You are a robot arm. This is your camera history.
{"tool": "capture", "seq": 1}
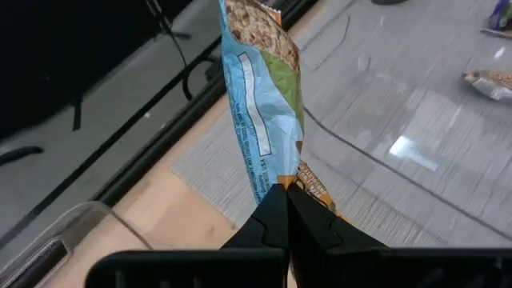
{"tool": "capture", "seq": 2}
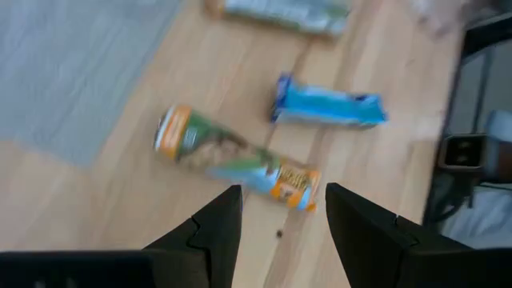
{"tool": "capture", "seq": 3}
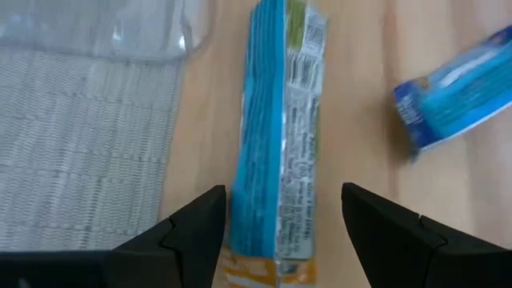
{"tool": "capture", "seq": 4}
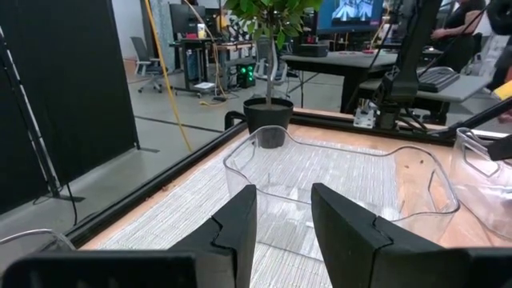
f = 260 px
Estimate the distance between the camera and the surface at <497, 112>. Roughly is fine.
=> 58 cm.
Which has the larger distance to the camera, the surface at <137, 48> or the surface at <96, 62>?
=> The surface at <137, 48>.
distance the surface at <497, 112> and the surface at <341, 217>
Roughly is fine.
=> 73 cm.
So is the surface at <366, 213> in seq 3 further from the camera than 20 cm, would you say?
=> No.
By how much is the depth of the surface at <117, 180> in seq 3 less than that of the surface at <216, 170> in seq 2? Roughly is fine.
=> 8 cm.
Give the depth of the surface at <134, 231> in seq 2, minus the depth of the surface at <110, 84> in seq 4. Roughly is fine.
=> -201 cm.
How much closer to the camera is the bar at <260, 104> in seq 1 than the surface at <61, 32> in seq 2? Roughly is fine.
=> 5 cm.
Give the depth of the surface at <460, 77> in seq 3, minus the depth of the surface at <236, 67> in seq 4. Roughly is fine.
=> -482 cm.
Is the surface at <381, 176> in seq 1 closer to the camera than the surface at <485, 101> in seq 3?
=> No.
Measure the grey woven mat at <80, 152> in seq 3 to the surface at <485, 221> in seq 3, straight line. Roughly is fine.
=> 21 cm.
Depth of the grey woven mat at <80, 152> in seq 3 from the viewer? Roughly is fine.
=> 11 cm.
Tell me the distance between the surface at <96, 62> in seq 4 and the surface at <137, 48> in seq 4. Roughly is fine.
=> 310 cm.
